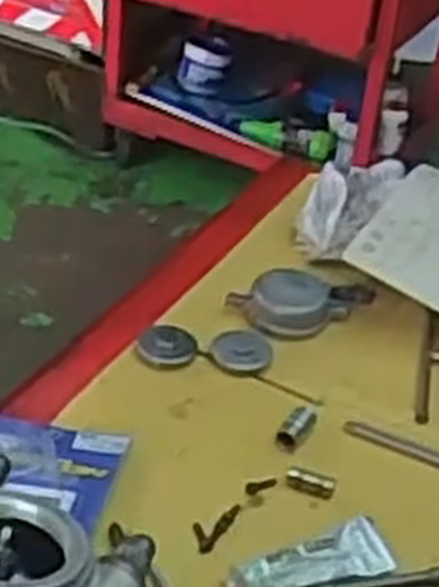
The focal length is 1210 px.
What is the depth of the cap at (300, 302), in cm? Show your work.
Edge pixels: (226, 302), (375, 290)
Actual size ≈ 13.7 cm
Size in pixels = sqrt((375 - 226)^2 + (302 - 290)^2) = 149 px
Depth = focal length * actual size / size in pixels = 1210 * 13.7 / 149 = 111.3 cm
